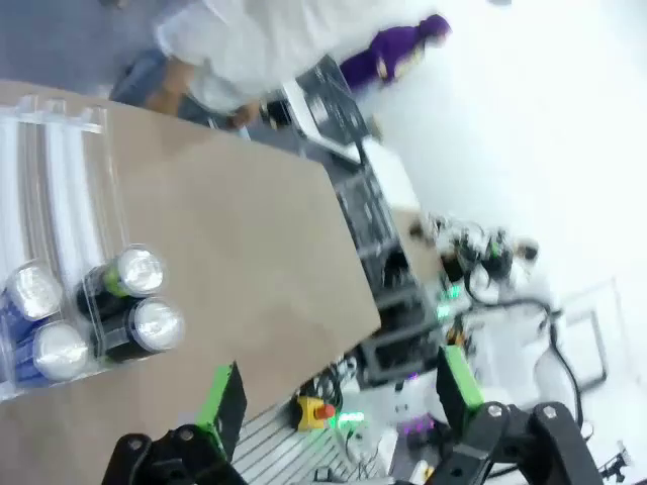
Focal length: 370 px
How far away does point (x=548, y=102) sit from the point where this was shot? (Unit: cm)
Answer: 321.7 cm
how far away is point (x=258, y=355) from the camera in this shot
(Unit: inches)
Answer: 26.1 in
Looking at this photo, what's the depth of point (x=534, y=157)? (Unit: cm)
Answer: 341.9 cm
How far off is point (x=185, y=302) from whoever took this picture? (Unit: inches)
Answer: 22.0 in
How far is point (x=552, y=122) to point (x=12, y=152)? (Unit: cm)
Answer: 424.2 cm
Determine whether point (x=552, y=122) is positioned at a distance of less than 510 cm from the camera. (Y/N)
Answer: Y
